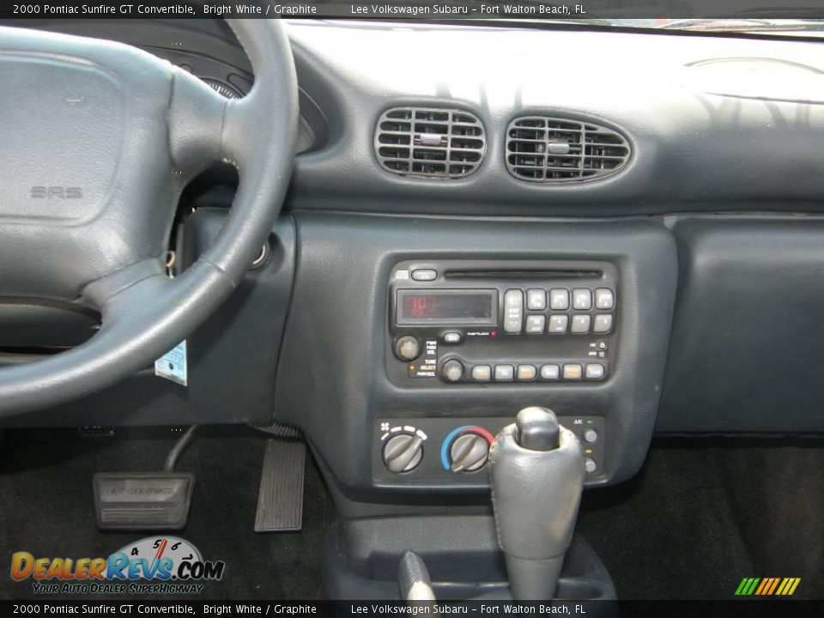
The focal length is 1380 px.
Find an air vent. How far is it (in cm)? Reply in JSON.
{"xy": [563, 150], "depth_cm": 116.2}
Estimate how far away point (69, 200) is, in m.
1.008
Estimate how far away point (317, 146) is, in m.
1.182
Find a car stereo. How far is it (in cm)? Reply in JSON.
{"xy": [501, 322], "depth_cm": 118.6}
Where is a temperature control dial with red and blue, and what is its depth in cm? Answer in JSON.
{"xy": [466, 449], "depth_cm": 123.1}
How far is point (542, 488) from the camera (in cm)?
102.2
